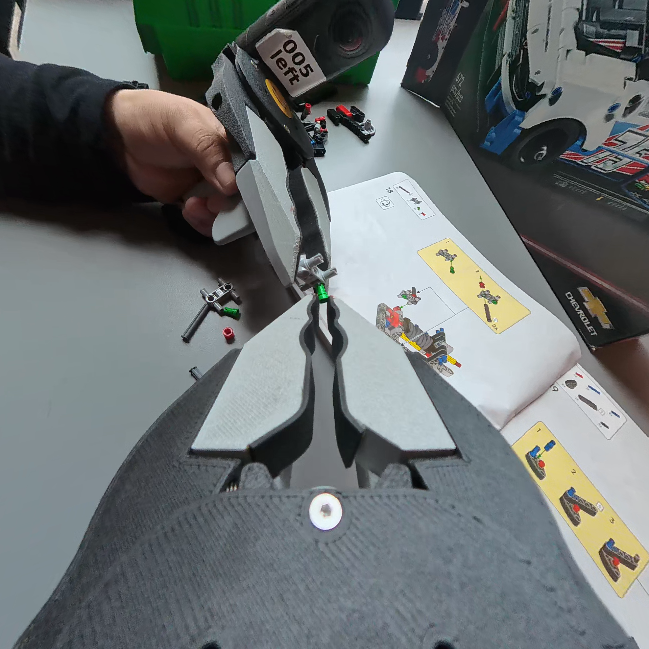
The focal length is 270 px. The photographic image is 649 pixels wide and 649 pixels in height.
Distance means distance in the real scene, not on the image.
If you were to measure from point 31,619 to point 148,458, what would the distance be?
0.169 metres

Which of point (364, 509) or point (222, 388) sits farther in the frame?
point (222, 388)

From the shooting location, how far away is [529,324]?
23.9cm

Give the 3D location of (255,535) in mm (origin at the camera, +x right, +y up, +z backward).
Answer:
(-12, -36, -47)

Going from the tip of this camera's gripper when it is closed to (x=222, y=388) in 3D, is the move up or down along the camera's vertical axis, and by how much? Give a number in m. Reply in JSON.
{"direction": "down", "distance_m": 0.033}

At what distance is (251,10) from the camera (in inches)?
11.44

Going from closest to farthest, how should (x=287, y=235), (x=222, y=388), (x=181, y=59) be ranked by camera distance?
(x=222, y=388)
(x=287, y=235)
(x=181, y=59)

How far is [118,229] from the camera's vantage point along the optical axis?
234 mm

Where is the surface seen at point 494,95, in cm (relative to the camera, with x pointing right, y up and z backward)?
(19.7, 26.7, -31.7)

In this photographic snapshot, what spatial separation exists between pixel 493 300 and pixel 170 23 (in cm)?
43.0

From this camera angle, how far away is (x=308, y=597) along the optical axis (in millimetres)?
40

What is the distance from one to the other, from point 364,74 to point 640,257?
39.1 cm

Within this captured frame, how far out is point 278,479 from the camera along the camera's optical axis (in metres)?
0.171

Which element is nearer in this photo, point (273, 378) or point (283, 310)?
point (273, 378)

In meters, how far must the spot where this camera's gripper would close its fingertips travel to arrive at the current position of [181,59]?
0.370

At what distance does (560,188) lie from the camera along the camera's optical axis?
0.263 metres

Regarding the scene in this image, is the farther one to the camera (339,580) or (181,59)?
(181,59)

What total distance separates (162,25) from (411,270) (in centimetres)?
36.3

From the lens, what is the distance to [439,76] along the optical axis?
0.376 m

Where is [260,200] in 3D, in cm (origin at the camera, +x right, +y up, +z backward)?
(-3.2, 6.1, -13.5)

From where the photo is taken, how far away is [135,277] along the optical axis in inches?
8.55

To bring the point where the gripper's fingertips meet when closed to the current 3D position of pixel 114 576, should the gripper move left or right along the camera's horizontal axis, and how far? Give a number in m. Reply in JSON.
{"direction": "left", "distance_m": 0.032}

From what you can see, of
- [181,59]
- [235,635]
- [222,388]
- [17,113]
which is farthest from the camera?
[181,59]

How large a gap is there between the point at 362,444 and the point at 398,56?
61.7 centimetres

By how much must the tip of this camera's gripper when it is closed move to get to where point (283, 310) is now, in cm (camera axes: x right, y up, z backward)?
(-3.3, -0.2, -7.2)

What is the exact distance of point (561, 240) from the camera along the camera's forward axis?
0.268 metres

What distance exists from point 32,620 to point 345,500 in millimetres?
195
